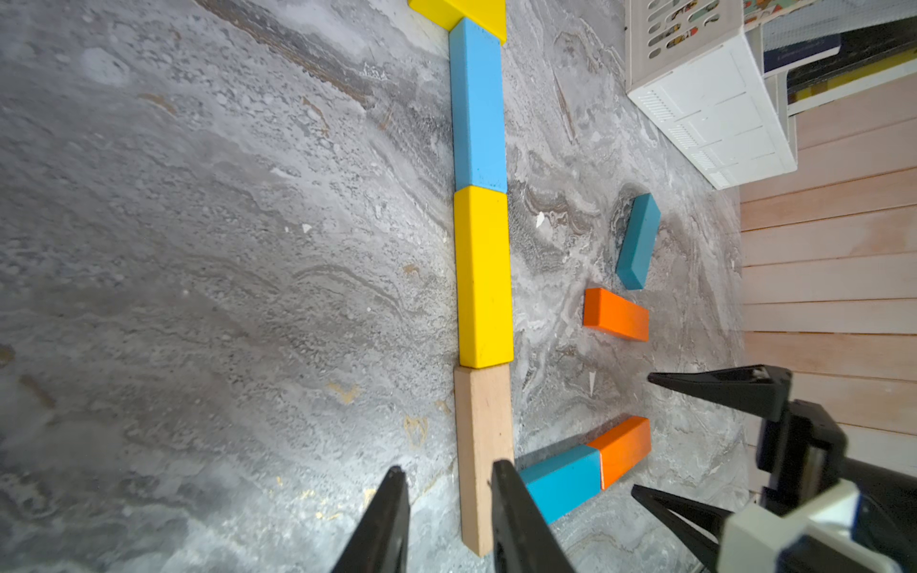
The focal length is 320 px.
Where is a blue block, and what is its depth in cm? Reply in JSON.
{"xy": [479, 130], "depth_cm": 17.2}
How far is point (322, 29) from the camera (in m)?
0.139
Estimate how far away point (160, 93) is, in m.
0.105
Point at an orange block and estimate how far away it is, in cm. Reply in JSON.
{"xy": [622, 446], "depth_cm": 25.8}
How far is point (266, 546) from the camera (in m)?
0.117
